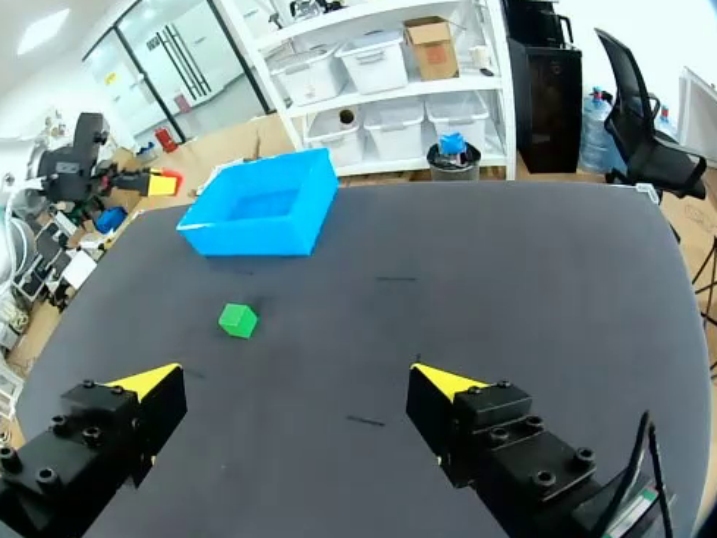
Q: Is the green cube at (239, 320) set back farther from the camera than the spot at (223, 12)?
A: nope
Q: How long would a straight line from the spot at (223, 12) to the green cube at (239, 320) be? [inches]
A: 145.5 in
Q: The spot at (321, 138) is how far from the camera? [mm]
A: 1513 mm
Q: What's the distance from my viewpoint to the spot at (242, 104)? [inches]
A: 126.9 in
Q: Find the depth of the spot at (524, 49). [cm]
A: 100.7 cm
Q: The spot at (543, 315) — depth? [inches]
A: 10.6 in
